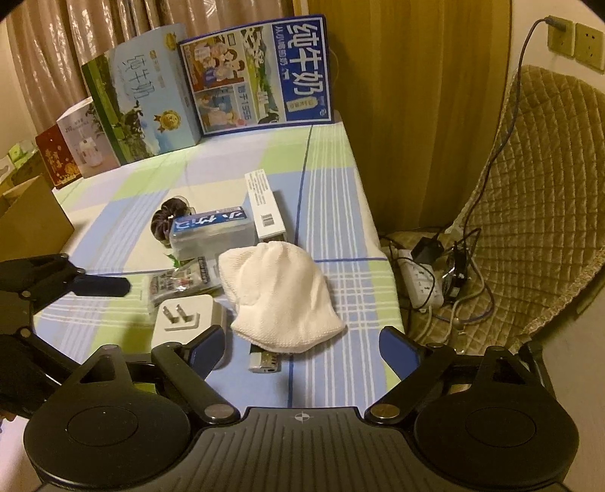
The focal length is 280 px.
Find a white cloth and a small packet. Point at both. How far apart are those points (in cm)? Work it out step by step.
White cloth: pixel (278, 293), depth ≈ 21.4 cm
Small packet: pixel (196, 277), depth ≈ 26.6 cm
Gap across the image ≈ 8.6 cm
Depth gap = 26.6 - 21.4 = 5.2 cm
Straight-line distance = √(gap across the image² + depth gap²) = √(8.6² + 5.2²) = 10.0 cm
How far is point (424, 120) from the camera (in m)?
0.600
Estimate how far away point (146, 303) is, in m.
0.277
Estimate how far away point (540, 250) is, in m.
0.423
